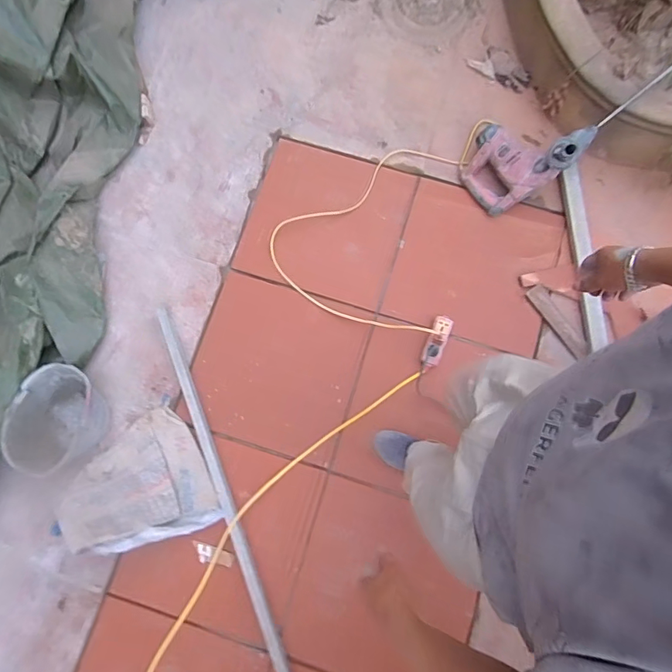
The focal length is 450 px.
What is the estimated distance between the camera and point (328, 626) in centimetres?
129.2

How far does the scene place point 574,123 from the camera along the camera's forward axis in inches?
62.53

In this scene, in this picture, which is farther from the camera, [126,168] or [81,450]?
[126,168]

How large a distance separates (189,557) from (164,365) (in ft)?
2.00

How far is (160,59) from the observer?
1.72 meters

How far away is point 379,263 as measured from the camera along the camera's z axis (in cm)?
152.4

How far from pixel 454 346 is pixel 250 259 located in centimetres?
72.9

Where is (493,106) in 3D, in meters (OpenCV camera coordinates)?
(0.576, -0.839, 1.642)

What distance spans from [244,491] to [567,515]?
1.21 m

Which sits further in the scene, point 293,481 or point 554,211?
point 554,211

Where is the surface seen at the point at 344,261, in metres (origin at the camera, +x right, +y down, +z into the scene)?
(0.028, -0.252, 1.511)

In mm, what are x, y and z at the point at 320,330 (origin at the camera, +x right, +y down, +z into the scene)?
(-51, -19, 1447)

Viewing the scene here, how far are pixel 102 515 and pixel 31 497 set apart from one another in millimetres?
323

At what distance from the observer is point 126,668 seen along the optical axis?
1.26 m

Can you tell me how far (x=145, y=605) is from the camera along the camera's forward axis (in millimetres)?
1293

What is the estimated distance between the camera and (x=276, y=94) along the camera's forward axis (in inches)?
65.50

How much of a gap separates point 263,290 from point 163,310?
0.34 m

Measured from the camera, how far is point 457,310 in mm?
1482

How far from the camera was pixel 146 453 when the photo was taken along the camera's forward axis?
1348mm

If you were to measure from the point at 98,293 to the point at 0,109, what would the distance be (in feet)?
2.26
